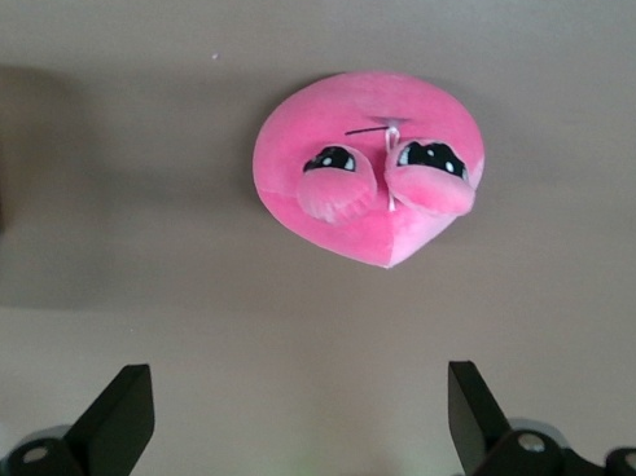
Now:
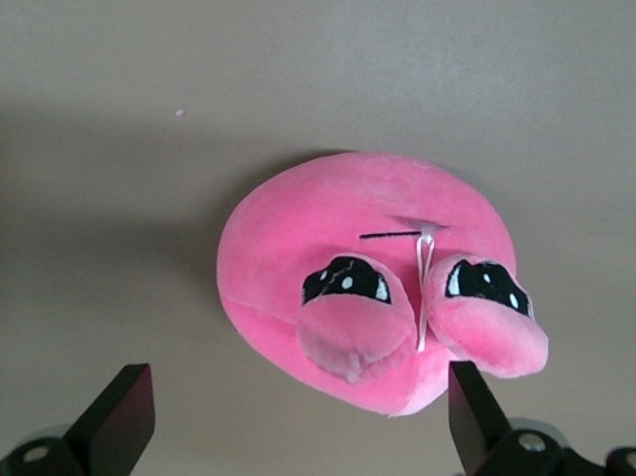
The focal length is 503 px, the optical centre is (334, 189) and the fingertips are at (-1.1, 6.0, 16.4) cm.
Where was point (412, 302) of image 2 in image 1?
[376, 172]
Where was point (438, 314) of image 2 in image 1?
[391, 178]
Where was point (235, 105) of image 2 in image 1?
[256, 45]
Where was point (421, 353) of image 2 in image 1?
[392, 212]
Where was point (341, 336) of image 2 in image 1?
[319, 194]
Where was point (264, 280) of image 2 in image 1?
[281, 171]
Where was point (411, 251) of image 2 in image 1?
[382, 140]
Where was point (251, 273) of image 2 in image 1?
[273, 168]
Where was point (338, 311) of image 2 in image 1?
[318, 178]
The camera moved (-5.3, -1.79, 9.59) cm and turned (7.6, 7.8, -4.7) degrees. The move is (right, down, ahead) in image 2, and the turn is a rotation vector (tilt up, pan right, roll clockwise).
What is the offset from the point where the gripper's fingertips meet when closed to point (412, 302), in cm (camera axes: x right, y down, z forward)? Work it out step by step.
Match in image 1: (376, 172)
Lens distortion: small
Without the rotation = (376, 172) rotated by (-7.6, -7.8, 4.7) degrees = (306, 240)
Parallax in x = 306 − 412 = -106 px
Pixels from centre = 306 − 334 = -28 px
Depth = (focal length × move right − pixels from centre × move ahead) / parallax = (503 × (-5.3) − (-28) × 9.59) / (-106) = (-2665.9 − (-268.52)) / (-106) = -2397.38 / (-106) = 22.6 cm
Right of the camera = (x − centre x) × depth / focal length = (412 − 334) × 22.6 / 503 = 3.5 cm
Down from the camera = (y − centre y) × depth / focal length = (302 − 189) × 22.6 / 503 = 5.1 cm
From the fingertips = (right, down, depth) − fingertips = (3.5, 5.1, 22.6) − (-1.1, 6.0, 16.4) = (4.6, -0.9, 6.2) cm
Between the fingers? no
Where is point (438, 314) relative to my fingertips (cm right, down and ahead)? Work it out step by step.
Match in image 1: (391, 178)
Lens distortion: small
Without the rotation = (391, 178) rotated by (-7.6, -7.8, 4.7) degrees = (320, 247)
Parallax in x = 320 − 438 = -118 px
Pixels from centre = 320 − 334 = -14 px
Depth = (focal length × move right − pixels from centre × move ahead) / parallax = (503 × (-5.3) − (-14) × 9.59) / (-118) = (-2665.9 − (-134.26)) / (-118) = -2531.64 / (-118) = 21.5 cm
Right of the camera = (x − centre x) × depth / focal length = (438 − 334) × 21.5 / 503 = 4.4 cm
Down from the camera = (y − centre y) × depth / focal length = (314 − 189) × 21.5 / 503 = 5.3 cm
From the fingertips = (right, down, depth) − fingertips = (4.4, 5.3, 21.5) − (-1.1, 6.0, 16.4) = (5.5, -0.7, 5.1) cm
Between the fingers? no
